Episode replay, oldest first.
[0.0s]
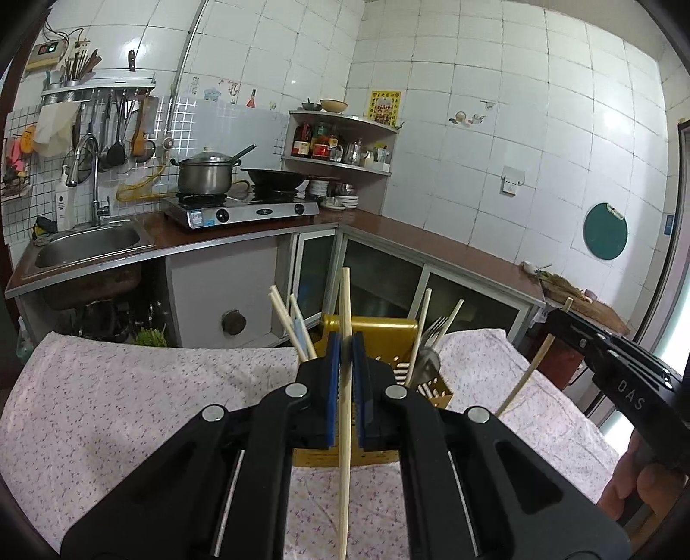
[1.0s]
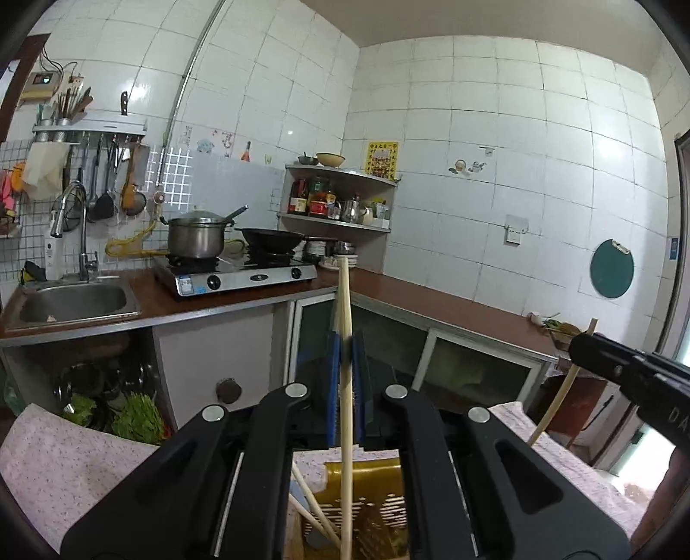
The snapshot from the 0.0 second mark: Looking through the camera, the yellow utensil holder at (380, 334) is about 27.6 cm away.
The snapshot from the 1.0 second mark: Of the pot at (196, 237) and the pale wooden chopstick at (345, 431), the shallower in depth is the pale wooden chopstick.
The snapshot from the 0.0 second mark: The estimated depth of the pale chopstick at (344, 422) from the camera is 11.4 cm.
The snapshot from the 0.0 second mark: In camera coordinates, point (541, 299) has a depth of 90.7 cm.
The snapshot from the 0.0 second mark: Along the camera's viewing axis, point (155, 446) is 20.3 cm out.
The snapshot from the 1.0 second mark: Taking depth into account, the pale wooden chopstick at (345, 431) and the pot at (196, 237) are 96.6 cm apart.
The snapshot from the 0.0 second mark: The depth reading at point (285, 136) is 157.4 cm.
